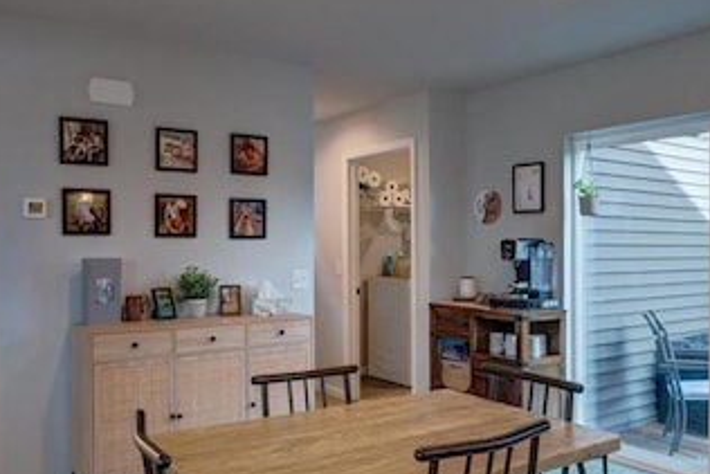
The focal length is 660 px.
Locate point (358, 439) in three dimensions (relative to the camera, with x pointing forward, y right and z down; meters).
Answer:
(2.03, 0.01, 0.62)

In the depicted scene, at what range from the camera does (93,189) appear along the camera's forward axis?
140 inches

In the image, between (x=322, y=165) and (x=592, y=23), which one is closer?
(x=592, y=23)

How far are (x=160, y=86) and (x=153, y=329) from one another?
1.43 meters

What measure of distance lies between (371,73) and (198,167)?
4.64 feet

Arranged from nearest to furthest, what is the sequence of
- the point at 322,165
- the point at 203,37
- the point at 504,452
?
the point at 504,452 < the point at 203,37 < the point at 322,165

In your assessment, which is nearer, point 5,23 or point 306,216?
point 5,23

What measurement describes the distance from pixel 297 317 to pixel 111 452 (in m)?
1.21

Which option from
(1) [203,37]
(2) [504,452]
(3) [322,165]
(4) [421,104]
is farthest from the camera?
(3) [322,165]

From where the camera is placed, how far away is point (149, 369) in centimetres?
326

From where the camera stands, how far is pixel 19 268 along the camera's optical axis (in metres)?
3.31

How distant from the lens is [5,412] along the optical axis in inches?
128

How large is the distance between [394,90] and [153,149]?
2.10m

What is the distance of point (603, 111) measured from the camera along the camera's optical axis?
4229mm

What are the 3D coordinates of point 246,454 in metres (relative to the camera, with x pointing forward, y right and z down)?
(1.86, -0.31, 0.62)

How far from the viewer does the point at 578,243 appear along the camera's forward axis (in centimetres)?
447

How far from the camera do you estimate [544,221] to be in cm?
456

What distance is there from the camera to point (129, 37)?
3.68 meters

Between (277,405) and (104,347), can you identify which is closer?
(104,347)

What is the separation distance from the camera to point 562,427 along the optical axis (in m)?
2.22

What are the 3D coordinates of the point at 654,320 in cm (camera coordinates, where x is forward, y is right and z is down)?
(420, 185, 52)

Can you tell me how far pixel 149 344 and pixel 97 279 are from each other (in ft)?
1.60

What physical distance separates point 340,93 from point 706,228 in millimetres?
2706
